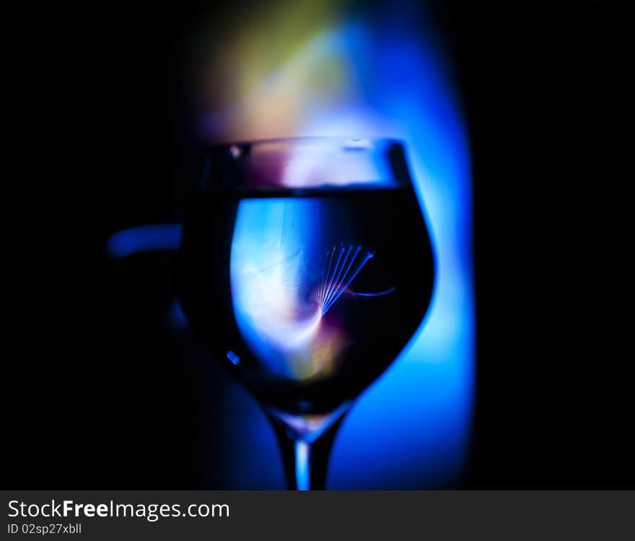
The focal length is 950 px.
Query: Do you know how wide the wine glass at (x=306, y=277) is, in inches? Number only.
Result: 3.3
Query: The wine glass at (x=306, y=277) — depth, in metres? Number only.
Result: 0.294
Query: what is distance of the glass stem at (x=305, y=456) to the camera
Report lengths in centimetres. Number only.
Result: 33.5
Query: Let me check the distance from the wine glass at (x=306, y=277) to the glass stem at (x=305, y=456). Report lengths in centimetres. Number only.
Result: 7.6
